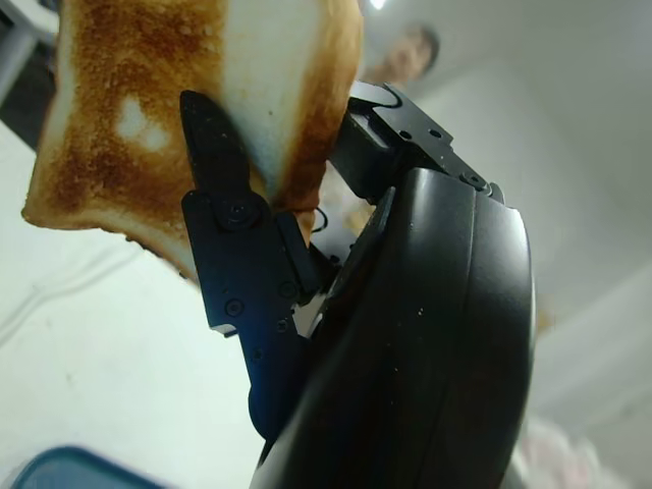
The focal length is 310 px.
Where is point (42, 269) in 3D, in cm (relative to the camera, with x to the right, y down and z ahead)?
(-32.6, 3.6, 36.1)

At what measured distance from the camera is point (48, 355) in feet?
0.990

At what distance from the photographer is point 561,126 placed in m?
2.752

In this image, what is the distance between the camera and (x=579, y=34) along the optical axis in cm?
238.6

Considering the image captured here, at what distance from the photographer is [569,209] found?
9.532ft

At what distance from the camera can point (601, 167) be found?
2721 millimetres

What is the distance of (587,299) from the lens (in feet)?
9.525

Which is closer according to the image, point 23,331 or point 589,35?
point 23,331

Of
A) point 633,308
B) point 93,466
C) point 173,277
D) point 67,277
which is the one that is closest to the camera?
point 93,466

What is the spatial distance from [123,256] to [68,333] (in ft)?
0.535

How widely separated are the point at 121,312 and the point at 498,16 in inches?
138.03

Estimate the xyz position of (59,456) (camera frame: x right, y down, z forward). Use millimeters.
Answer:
(-215, 183, 248)

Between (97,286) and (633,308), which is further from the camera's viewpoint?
(633,308)

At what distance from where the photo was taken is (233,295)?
0.238ft

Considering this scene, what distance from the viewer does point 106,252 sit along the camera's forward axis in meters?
0.453

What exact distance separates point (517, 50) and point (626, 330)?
277.4 centimetres

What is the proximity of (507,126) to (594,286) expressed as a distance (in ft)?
5.717
